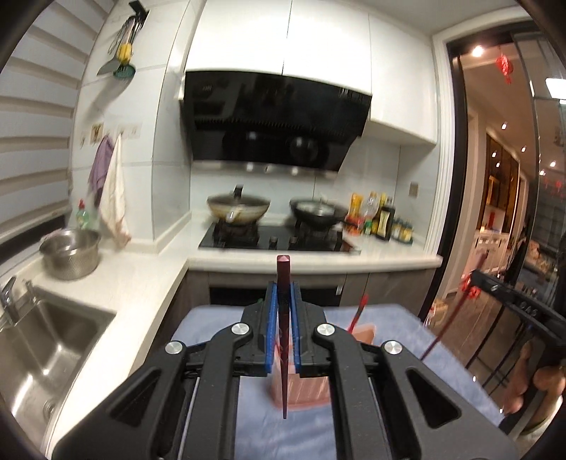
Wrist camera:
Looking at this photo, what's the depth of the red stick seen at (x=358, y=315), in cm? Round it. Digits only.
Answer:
34
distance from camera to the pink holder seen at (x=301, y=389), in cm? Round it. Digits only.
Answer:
29
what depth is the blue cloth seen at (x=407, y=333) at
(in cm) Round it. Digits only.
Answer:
51
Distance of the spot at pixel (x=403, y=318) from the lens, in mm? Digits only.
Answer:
584
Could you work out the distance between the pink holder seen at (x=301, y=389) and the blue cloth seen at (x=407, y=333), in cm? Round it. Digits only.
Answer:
40
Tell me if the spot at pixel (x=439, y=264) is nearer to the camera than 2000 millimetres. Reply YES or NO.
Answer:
YES
